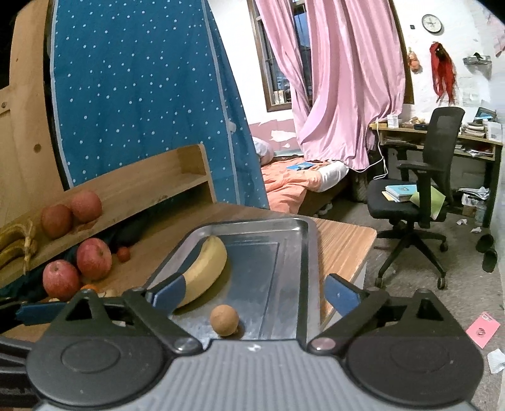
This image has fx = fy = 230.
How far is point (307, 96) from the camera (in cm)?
221.9
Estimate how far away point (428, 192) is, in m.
0.811
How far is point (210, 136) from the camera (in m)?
0.568
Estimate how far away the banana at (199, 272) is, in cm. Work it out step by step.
True size ≈ 3.1 cm
Edge pixels: (189, 266), (213, 282)
Size in pixels = √((213 - 189)² + (282 - 266)²) = 29 px
Distance = focal length · true size / size in pixels = 230 · 3.1 / 29 = 24.6 cm
